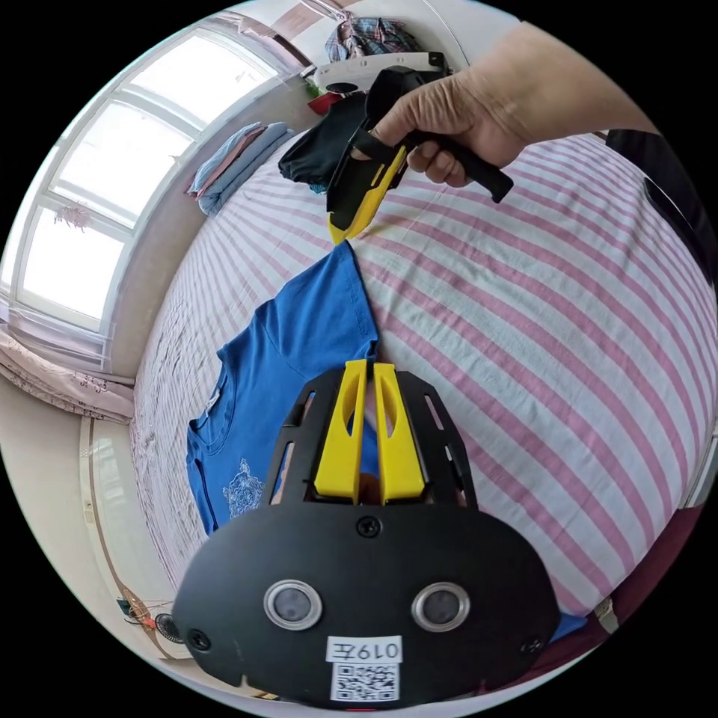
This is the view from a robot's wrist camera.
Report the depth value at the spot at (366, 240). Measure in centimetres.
48.9 centimetres.
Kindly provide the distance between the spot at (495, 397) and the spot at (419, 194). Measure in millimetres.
514 millimetres.
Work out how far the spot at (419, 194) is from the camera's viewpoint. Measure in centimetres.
43.1 centimetres.
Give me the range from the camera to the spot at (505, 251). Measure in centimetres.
31.2 centimetres.
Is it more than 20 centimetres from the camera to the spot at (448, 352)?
Yep.
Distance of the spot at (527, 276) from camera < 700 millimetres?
Yep.
